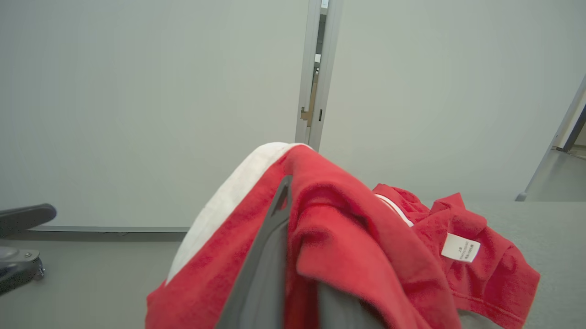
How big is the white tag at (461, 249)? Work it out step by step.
Physical span ≈ 3.7 cm
Endpoints: (444, 243), (476, 254)
Span in pixels = √((476 − 444)² + (254 − 243)²) = 34 px
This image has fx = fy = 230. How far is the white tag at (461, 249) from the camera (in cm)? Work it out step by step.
Distance from the camera = focal length × physical span ÷ span in pixels = 230 × 3.7 ÷ 34 = 25.0 cm
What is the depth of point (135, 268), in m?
0.660
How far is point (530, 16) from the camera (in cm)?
63.4
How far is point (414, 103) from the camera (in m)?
0.702
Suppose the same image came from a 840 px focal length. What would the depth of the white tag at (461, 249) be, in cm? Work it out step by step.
Distance from the camera = focal length × physical span ÷ span in pixels = 840 × 3.7 ÷ 34 = 91.4 cm
